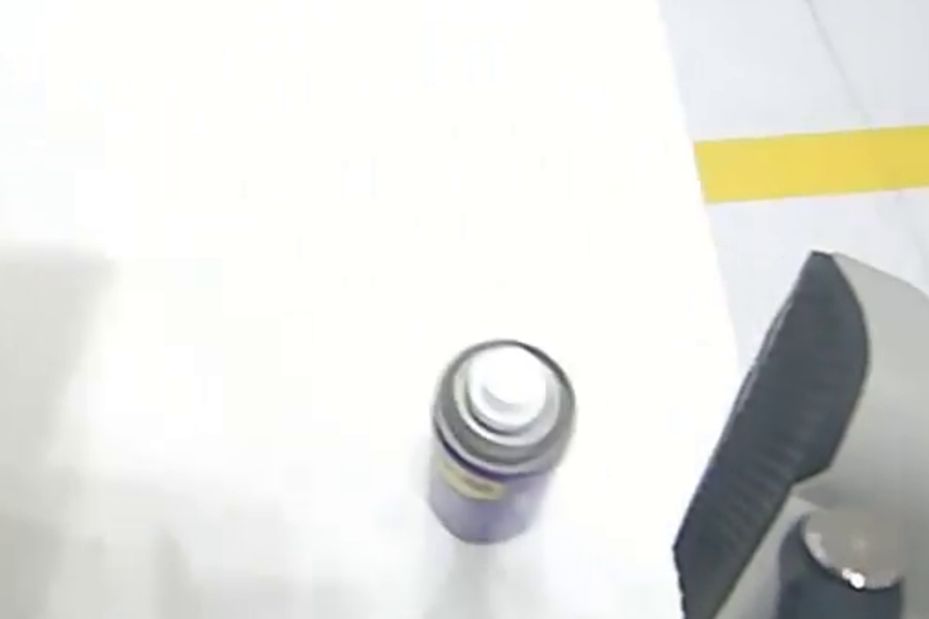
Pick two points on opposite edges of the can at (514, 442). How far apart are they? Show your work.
Real span ≈ 4.0 cm
Edges: (434, 438), (566, 445)
Span in the image = √((566 - 434)² + (445 - 438)²) = 132 px
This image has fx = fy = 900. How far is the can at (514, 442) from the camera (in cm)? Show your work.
Depth = focal length · real span / span in the image = 900 · 4.0 / 132 = 27.3 cm
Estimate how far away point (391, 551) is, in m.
0.34
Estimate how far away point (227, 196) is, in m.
0.43
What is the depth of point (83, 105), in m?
0.46
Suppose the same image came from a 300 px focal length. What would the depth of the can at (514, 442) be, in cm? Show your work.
Depth = focal length · real span / span in the image = 300 · 4.0 / 132 = 9.1 cm
